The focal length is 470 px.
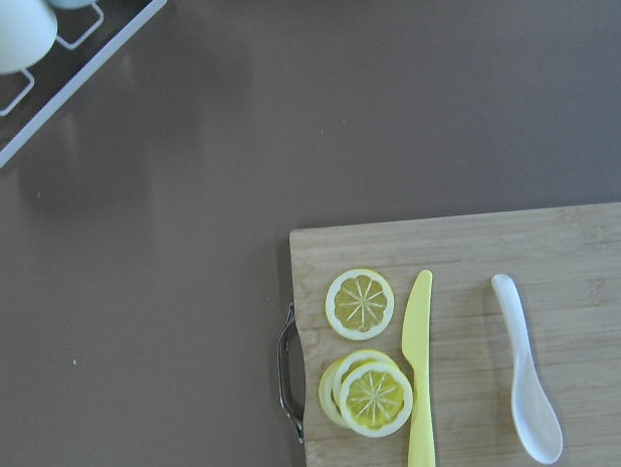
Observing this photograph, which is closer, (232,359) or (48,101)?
(232,359)

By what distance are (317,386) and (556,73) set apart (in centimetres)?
35.9

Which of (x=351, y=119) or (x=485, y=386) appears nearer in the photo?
(x=485, y=386)

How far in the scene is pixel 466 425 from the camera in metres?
0.385

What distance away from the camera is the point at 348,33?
443mm

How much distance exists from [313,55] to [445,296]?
0.251 m

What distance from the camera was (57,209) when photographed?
1.393 feet

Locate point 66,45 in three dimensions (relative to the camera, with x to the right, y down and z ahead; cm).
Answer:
(-22.7, -17.4, 43.4)

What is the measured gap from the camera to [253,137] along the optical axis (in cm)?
43.2

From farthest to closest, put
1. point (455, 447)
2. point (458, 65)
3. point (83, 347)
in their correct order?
point (458, 65)
point (83, 347)
point (455, 447)

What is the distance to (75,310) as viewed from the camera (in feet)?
1.356

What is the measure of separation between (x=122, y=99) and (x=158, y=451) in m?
0.318

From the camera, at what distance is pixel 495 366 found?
0.391m

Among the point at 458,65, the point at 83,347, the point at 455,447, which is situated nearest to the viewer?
the point at 455,447

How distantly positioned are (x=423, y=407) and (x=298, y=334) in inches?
4.61

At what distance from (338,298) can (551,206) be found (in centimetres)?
21.1

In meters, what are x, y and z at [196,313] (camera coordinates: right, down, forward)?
(-0.101, 0.071, 0.413)

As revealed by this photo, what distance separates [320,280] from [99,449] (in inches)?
9.38

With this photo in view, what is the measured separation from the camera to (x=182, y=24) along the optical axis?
0.445 m

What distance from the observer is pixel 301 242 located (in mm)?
404

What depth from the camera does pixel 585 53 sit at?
439 mm

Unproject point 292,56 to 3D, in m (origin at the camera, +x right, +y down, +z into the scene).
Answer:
(-0.017, -0.166, 0.441)

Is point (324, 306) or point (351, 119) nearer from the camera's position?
point (324, 306)
